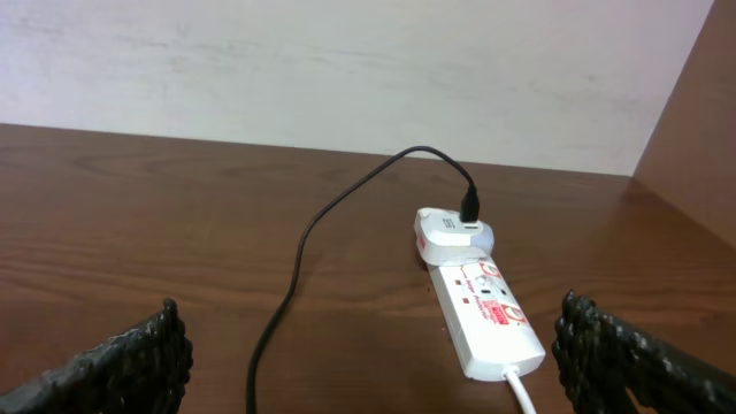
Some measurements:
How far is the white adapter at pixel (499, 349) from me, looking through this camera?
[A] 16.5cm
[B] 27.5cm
B
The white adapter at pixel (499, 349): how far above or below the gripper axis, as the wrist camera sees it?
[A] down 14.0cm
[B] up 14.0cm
A
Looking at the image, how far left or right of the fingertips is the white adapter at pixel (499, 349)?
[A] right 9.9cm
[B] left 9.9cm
A
